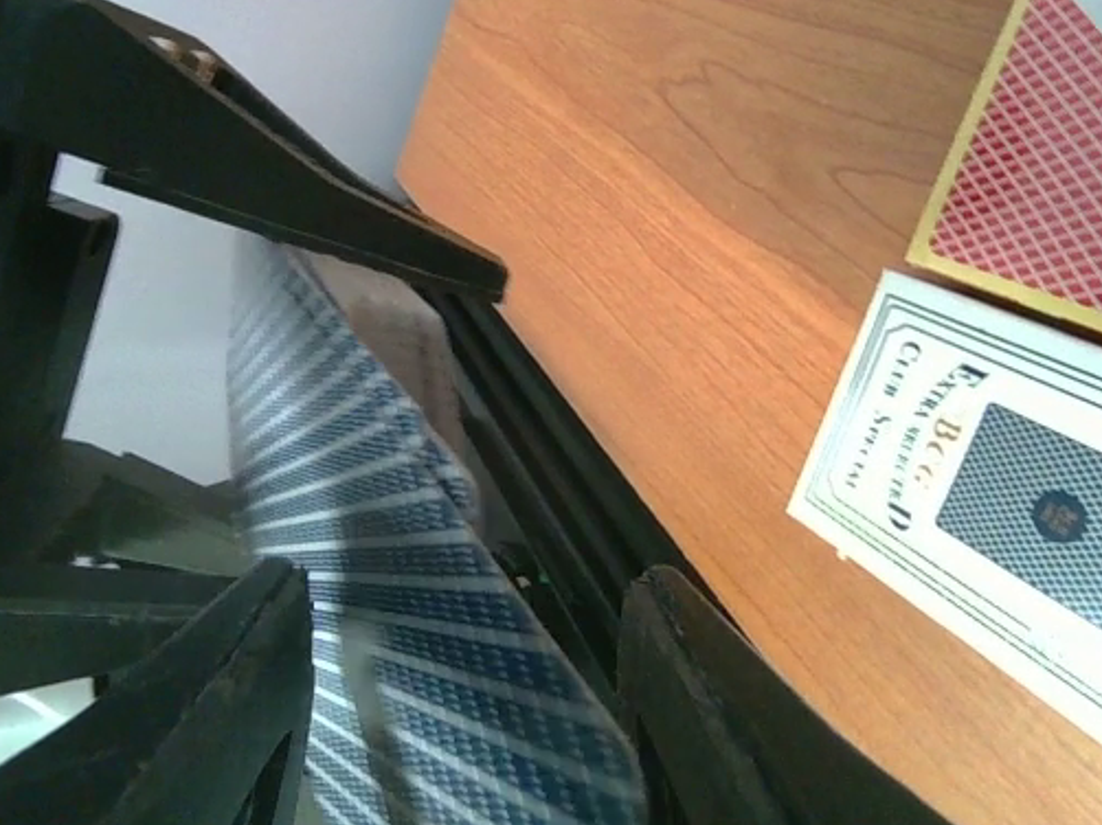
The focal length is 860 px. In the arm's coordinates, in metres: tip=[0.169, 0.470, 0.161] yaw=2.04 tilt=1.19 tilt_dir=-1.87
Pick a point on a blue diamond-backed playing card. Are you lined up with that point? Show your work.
Blue diamond-backed playing card: pixel (986, 464)
Going straight down, the gripper lands at: (1093, 586)
Gap right in the picture: about -0.016 m
Gap up in the picture: about 0.022 m
Picture right, in the arm's axes = (cos(yaw), sin(yaw)) = (cos(2.04), sin(2.04)) = (-0.452, 0.892)
Picture up, in the arm's axes = (-sin(yaw), cos(yaw)) = (-0.892, -0.452)
Move = gap right * picture right + gap up * picture up = -0.016 * (-0.452, 0.892) + 0.022 * (-0.892, -0.452) = (-0.012, -0.024) m
Target = tip + move = (0.169, 0.470) + (-0.012, -0.024) = (0.157, 0.446) m
Length of the move = sqrt((-0.012)^2 + (-0.024)^2) = 0.027 m
Lined up (within 0.02 m)? 0.027 >= 0.02, so no
